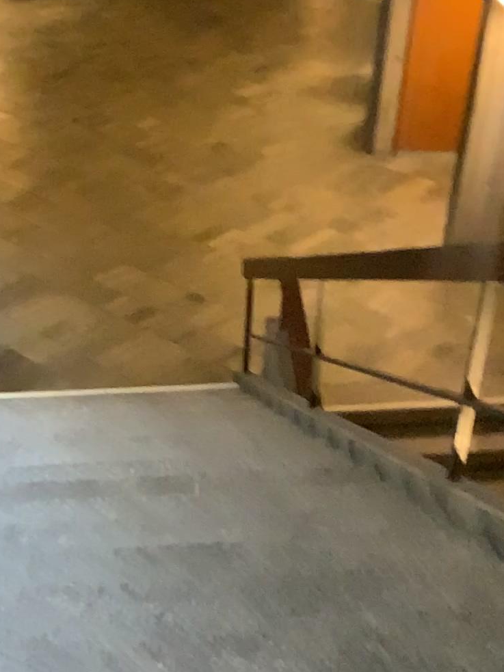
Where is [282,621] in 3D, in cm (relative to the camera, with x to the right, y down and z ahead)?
(7, 65, 247)

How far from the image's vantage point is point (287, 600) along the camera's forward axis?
8.60 feet

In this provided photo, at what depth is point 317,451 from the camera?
172 inches

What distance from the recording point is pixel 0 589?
2.73 meters

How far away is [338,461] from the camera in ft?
13.9

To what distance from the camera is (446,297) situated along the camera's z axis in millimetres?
3637

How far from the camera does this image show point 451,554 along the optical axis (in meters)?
2.96

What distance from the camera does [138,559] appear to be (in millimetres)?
3017

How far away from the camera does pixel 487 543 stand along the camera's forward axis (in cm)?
307

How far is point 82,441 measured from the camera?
4480 mm
